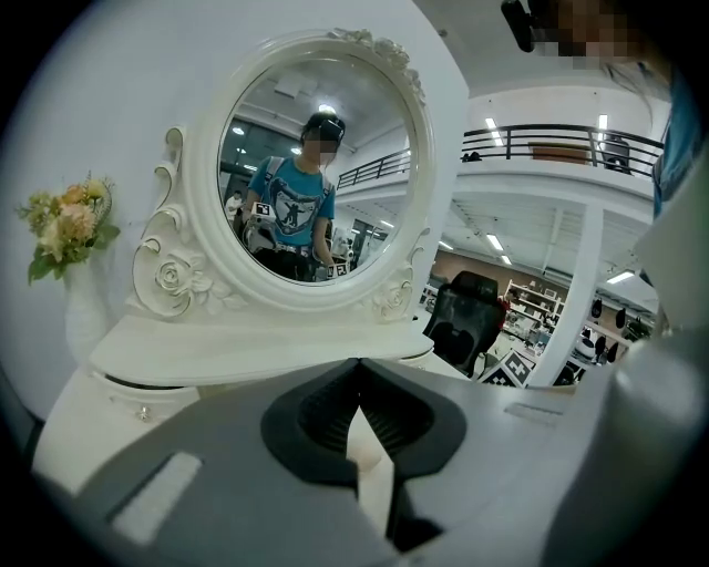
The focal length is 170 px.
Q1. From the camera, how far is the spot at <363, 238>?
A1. 41.3 centimetres

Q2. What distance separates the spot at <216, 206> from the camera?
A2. 19.8 centimetres

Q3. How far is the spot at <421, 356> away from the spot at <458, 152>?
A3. 75.1 centimetres

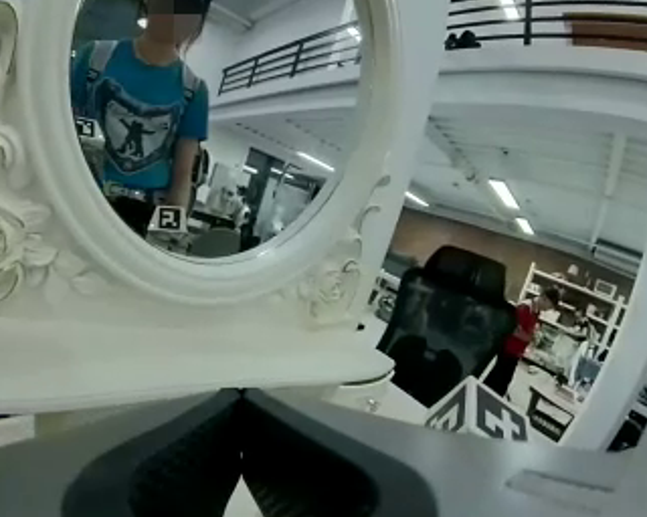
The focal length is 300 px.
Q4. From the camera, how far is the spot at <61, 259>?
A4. 24.3 centimetres

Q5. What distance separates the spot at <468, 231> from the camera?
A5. 486.2 centimetres

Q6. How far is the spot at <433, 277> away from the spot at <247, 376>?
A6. 116.0 centimetres

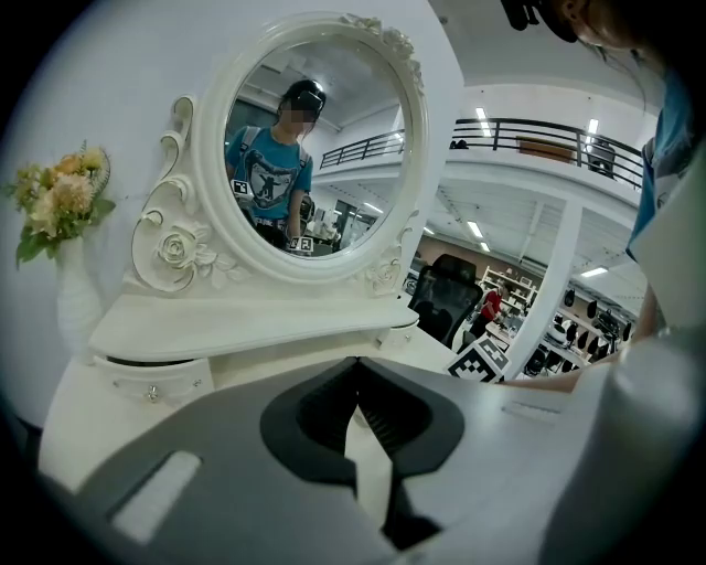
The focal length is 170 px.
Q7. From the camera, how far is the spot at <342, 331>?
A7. 33.3 centimetres

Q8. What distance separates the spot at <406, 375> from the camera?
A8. 7.7 centimetres

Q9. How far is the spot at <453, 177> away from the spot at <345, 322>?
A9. 283.9 centimetres

